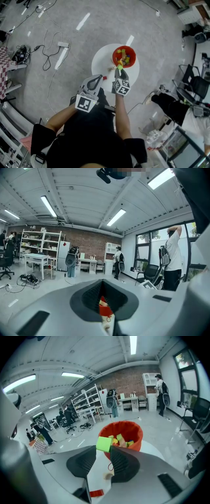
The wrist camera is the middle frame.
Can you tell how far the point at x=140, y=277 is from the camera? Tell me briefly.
That's 2.35 m.
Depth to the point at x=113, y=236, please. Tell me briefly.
The point at x=113, y=236 sits about 3.84 m away.
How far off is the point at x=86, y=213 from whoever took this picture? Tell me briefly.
Maybe 2.15 m.
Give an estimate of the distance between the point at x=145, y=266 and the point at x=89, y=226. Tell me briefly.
Somewhere around 3.89 m.
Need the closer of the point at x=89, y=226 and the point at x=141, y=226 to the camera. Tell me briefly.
The point at x=141, y=226 is nearer the lens.
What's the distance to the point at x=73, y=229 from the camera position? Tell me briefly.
2.94 m.
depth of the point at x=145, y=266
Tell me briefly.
The camera is 2.42 m from the point at x=145, y=266.
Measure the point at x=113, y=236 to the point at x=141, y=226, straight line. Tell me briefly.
Roughly 1.85 m in a straight line.
